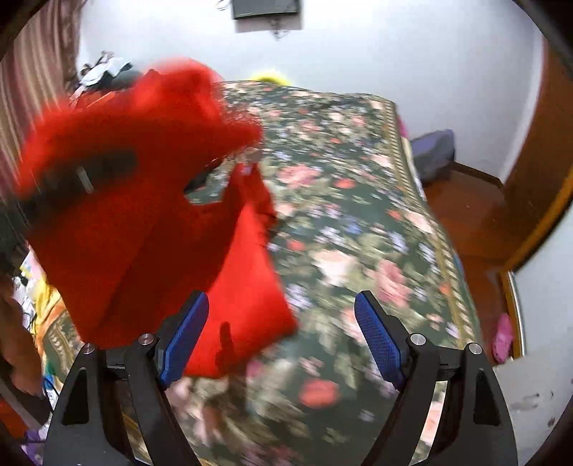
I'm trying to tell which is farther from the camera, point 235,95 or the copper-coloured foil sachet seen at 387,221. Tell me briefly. I'd need a view that shows the copper-coloured foil sachet, and this one doesn't.
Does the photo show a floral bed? yep
